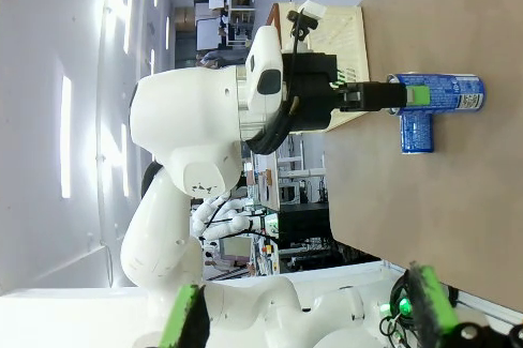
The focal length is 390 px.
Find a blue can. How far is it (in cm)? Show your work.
Location: (422, 138)
Opposite edges: (401, 132), (432, 130)
Apparent size = sqrt((432 - 401)**2 + (132 - 130)**2) = 31 px
Physical size ~ 5.1 cm
Distance = focal length * physical size / apparent size = 390 * 5.1 / 31 = 64.2 cm
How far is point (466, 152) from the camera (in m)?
0.535
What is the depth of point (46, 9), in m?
2.424
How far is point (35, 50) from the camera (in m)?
2.341
